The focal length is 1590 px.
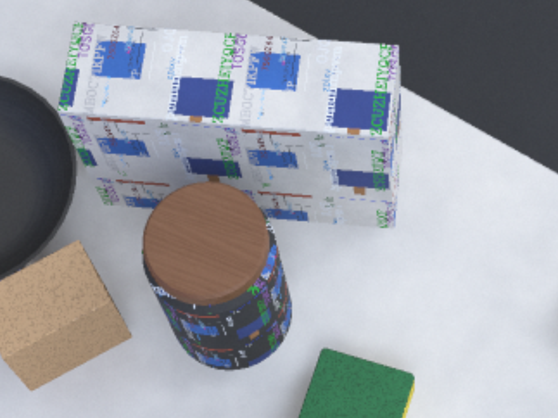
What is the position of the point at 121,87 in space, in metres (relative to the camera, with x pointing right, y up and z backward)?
(-0.097, 0.075, -0.987)

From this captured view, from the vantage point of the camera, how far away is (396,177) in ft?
3.523

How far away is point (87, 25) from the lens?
100.6cm

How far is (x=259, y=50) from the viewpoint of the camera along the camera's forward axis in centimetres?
98.8

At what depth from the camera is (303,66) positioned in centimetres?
98.2

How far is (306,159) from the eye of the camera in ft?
3.300

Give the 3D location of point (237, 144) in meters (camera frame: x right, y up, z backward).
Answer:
(-0.026, 0.041, -0.997)

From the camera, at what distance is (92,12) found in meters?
1.185

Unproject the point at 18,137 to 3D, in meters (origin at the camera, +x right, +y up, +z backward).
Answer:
(-0.186, 0.051, -1.141)

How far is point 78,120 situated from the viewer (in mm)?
994

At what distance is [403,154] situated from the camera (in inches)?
44.03

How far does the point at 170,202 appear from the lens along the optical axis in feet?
3.158
